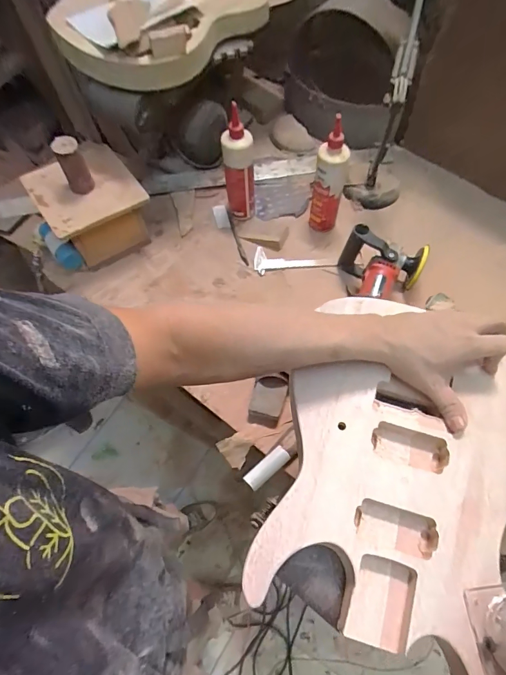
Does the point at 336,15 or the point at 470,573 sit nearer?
the point at 470,573

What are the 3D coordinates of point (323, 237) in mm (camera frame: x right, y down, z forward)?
(177, -230, 1010)

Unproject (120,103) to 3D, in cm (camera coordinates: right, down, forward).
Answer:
(-24.4, -41.9, 82.6)

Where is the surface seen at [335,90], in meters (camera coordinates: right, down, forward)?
(0.242, -0.680, 1.245)

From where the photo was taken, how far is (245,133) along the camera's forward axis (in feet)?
2.853

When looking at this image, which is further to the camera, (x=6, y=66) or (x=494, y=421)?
(x=6, y=66)

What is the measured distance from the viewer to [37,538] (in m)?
0.227

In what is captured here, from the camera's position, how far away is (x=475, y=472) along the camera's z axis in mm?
384

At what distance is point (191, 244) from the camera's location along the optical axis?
0.985 meters

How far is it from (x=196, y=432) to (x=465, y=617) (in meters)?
1.121

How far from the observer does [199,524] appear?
124.4 centimetres

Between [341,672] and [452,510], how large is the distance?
1.086m

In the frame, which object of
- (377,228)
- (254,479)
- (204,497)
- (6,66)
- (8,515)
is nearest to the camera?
(8,515)

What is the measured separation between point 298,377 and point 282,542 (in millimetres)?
176

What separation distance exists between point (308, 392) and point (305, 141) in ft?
3.013

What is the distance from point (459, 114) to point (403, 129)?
0.461ft

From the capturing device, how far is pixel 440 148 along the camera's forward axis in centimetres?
112.5

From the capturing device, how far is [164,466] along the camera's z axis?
1.364m

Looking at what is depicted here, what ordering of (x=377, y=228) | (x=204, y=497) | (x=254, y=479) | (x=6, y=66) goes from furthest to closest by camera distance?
(x=6, y=66) → (x=204, y=497) → (x=377, y=228) → (x=254, y=479)

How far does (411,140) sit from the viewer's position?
115.1cm

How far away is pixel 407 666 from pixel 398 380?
111.1 centimetres

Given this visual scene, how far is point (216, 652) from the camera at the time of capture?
108.5cm

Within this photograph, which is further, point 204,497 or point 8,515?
point 204,497
